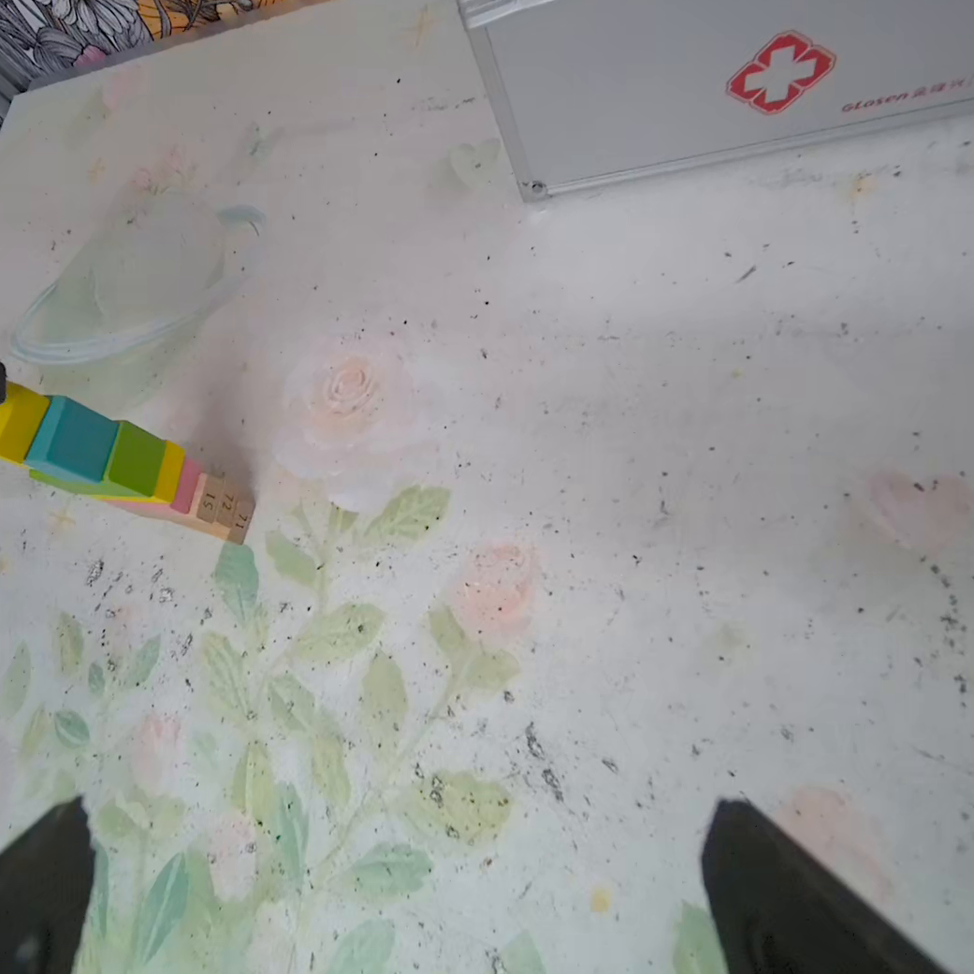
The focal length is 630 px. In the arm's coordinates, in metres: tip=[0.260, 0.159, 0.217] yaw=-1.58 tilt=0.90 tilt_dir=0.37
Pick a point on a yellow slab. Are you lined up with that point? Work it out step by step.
Yellow slab: pixel (1, 432)
Going straight down, the gripper lands at: (600, 763)
Error right in the picture ≈ -0.221 m
Error up in the picture ≈ 0.129 m
Picture right, in the arm's axes = (cos(yaw), sin(yaw)) = (cos(-1.58), sin(-1.58)) = (-0.009, -1.000)
Picture up, in the arm's axes = (-sin(yaw), cos(yaw)) = (1.000, -0.009)
Move = error right × picture right + error up × picture up = -0.221 × (-0.009, -1.000) + 0.129 × (1.000, -0.009) = (0.131, 0.220) m
Goal = tip + move = (0.260, 0.159) + (0.131, 0.220) = (0.391, 0.379) m
Distance to move = √(0.131² + 0.220²) = 0.256 m
Lined up (within 0.02 m)? 0.256 ≥ 0.02, so no
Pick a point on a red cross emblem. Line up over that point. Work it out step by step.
Red cross emblem: pixel (793, 62)
Going straight down, the gripper lands at: (600, 763)
Error right in the picture ≈ 0.118 m
Error up in the picture ≈ 0.265 m
Picture right, in the arm's axes = (cos(yaw), sin(yaw)) = (cos(-1.58), sin(-1.58)) = (-0.009, -1.000)
Picture up, in the arm's axes = (-sin(yaw), cos(yaw)) = (1.000, -0.009)
Move = error right × picture right + error up × picture up = 0.118 × (-0.009, -1.000) + 0.265 × (1.000, -0.009) = (0.264, -0.120) m
Goal = tip + move = (0.260, 0.159) + (0.264, -0.120) = (0.524, 0.039) m
Distance to move = √(0.264² + (-0.120)²) = 0.290 m
Lined up before the move (within 0.02 m)? 0.290 ≥ 0.02, so no
